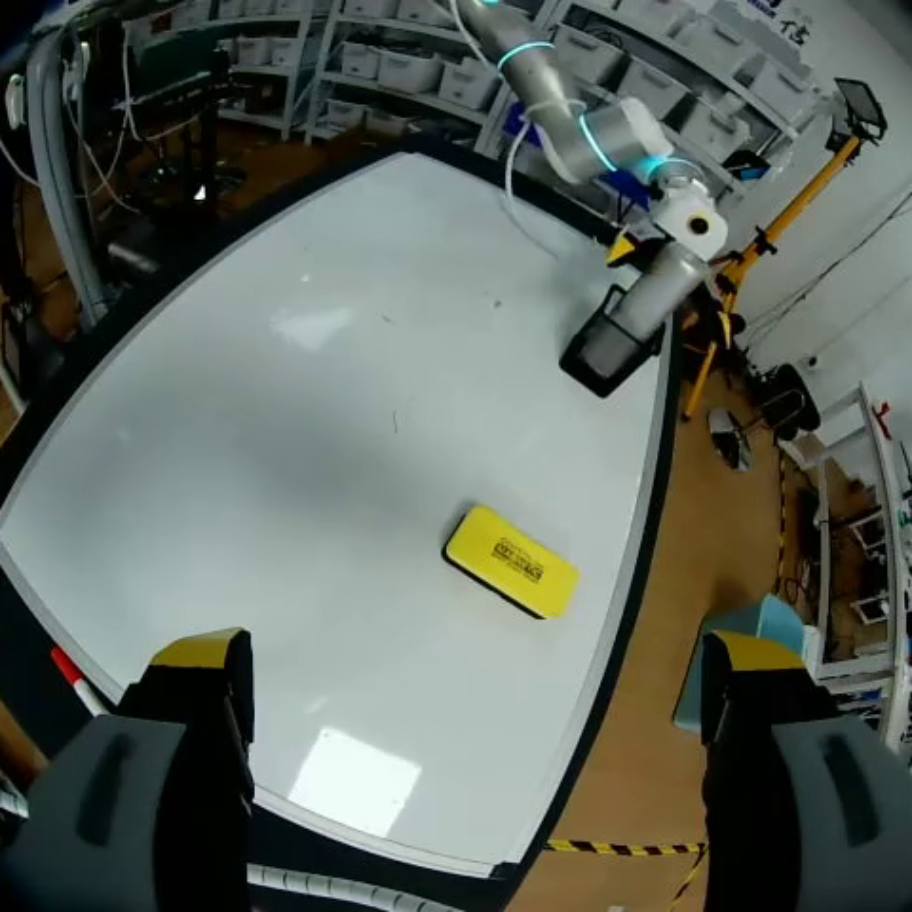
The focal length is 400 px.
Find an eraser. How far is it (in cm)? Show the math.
Pixel: (510, 563)
Endpoints: (495, 591), (531, 538)
Size in the image = sqrt((531 - 495)^2 + (591 - 538)^2) = 64 px
True size ≈ 5.3 cm
Distance from the camera = focal length * true size / size in the image = 400 * 5.3 / 64 = 33.1 cm
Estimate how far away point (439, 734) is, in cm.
26.0
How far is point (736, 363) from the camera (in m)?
2.21
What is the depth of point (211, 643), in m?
0.07
